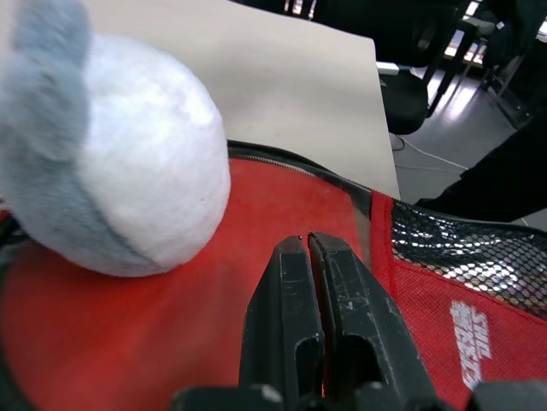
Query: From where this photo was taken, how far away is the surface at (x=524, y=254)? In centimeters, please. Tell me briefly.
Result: Along the camera's viewing axis, the surface at (x=524, y=254) is 16.1 cm out.
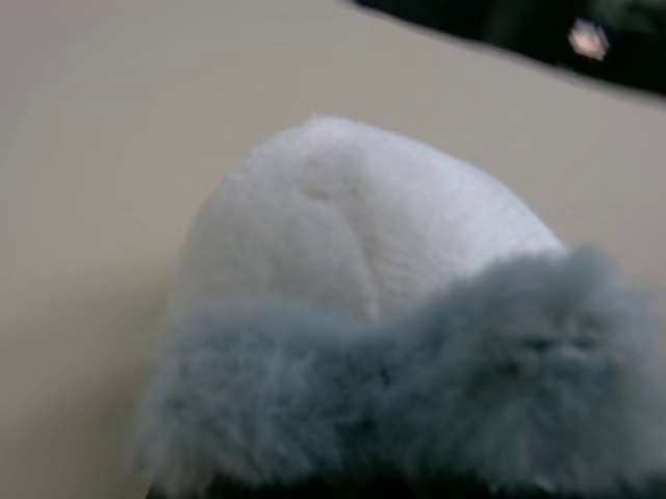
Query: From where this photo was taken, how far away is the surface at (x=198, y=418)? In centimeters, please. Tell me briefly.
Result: Along the camera's viewing axis, the surface at (x=198, y=418) is 6.4 cm out.
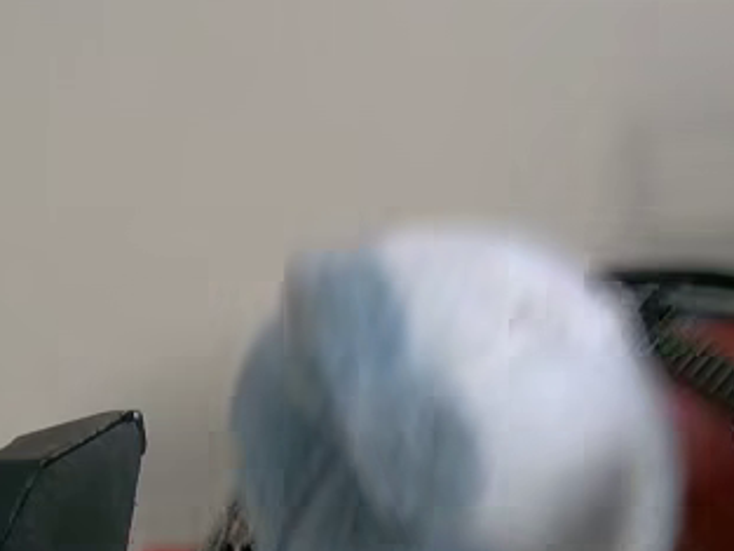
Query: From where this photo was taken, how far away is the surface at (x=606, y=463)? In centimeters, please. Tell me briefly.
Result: Along the camera's viewing axis, the surface at (x=606, y=463) is 11.7 cm out.
